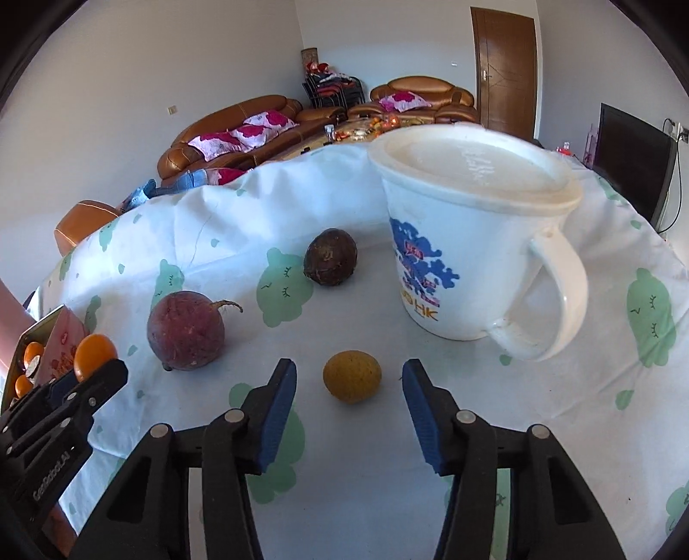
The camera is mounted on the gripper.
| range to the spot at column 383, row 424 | 117 mm |
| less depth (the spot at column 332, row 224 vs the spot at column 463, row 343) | the spot at column 463, row 343 |
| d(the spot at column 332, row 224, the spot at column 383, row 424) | 144 mm |
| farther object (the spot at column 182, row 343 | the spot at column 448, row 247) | the spot at column 182, row 343 |
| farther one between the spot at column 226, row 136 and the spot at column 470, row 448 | the spot at column 226, row 136 |
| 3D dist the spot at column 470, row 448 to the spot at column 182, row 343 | 139 mm |
